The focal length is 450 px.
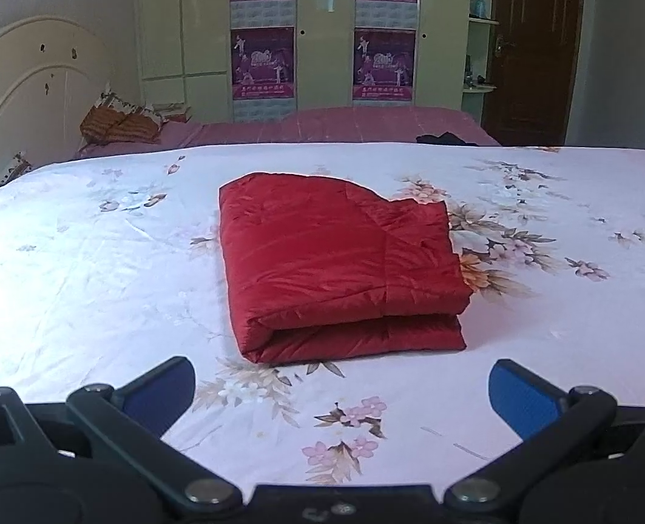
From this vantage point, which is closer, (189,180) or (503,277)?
(503,277)

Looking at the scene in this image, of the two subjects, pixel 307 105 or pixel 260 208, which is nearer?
pixel 260 208

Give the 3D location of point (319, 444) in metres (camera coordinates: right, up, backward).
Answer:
(-0.003, -0.142, -0.336)

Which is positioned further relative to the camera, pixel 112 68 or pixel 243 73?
pixel 243 73

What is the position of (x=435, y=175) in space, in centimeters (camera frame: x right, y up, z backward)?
(19.9, 15.3, -78.3)

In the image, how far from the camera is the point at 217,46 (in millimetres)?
2318

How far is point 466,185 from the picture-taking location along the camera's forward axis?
75.0cm

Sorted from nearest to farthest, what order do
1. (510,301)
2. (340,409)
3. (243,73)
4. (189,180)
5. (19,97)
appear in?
(340,409)
(510,301)
(189,180)
(19,97)
(243,73)

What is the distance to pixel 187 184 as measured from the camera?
71.3 cm

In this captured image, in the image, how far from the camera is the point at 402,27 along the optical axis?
2399 millimetres

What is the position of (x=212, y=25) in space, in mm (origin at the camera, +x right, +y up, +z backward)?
(-626, 1306, -2254)

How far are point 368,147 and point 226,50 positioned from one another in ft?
6.056

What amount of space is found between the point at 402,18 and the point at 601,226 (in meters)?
2.210

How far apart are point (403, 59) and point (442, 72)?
260mm

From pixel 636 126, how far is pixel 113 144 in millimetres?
3050

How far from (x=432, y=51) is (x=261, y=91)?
3.425 feet

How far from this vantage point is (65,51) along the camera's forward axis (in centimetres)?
140.8

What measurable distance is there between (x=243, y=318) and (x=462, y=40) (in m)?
2.636

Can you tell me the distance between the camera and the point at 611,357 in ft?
1.311

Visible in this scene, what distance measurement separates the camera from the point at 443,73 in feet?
8.407

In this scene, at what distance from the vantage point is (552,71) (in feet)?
9.509

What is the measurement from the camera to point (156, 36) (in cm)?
221.5

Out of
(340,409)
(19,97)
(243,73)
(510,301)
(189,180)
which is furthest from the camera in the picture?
(243,73)
